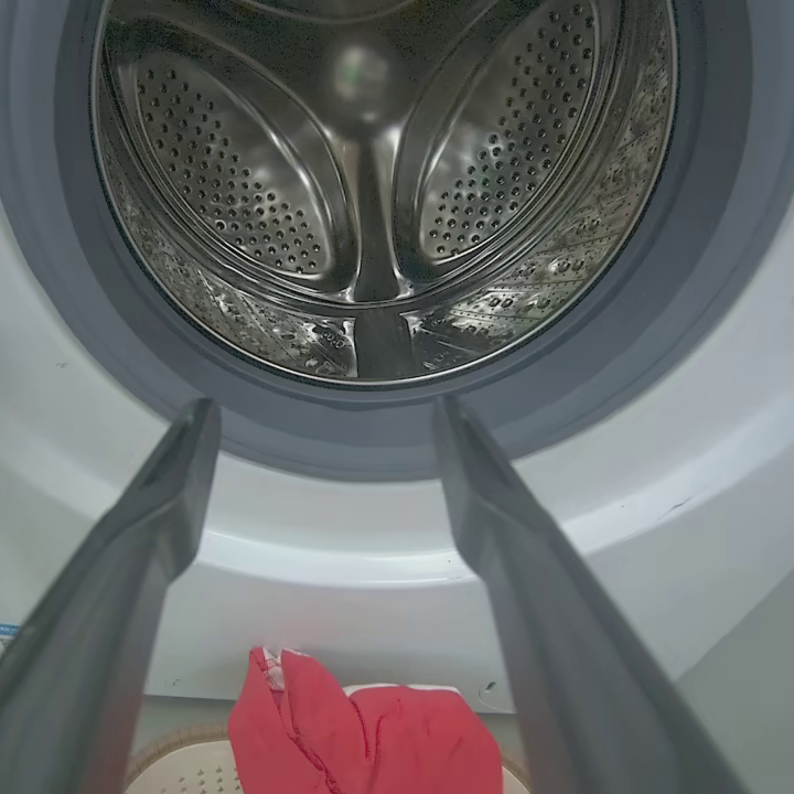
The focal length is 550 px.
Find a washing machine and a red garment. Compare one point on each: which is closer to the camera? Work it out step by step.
Washing machine: pixel (648, 222), depth ≈ 29.0 cm
Red garment: pixel (394, 740), depth ≈ 36.5 cm
Comparison: 29.0 < 36.5
Closer to the camera: washing machine
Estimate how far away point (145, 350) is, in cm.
28.6
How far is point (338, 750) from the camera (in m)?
0.362
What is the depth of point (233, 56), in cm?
52.4
